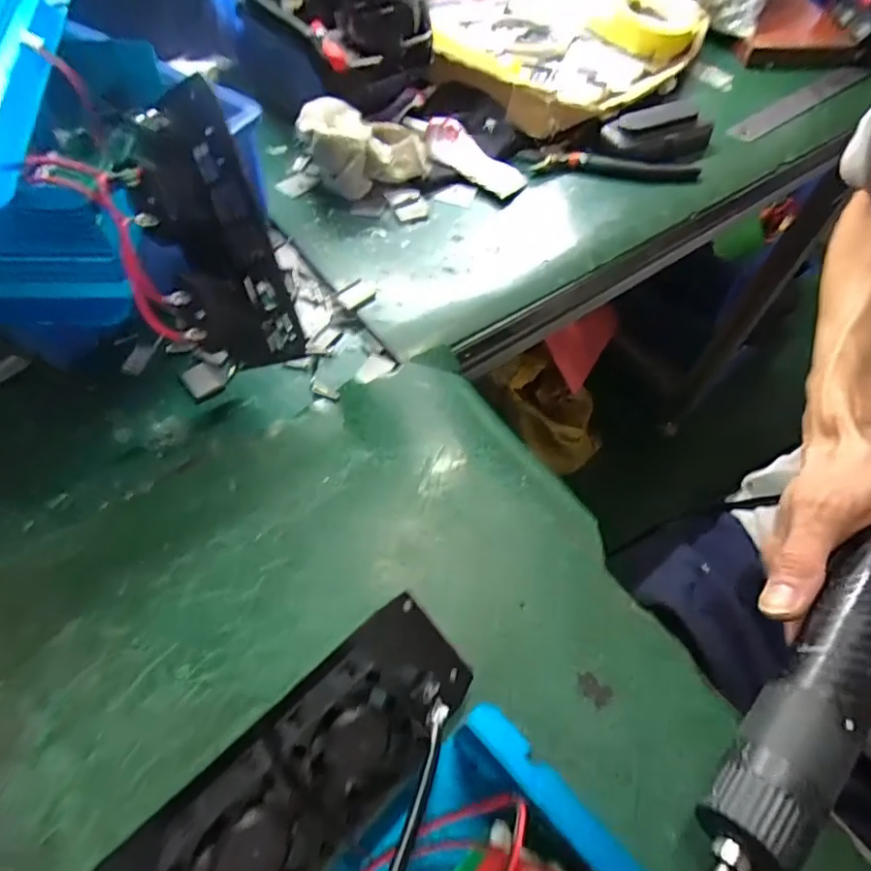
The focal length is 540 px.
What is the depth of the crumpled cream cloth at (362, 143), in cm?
41.5
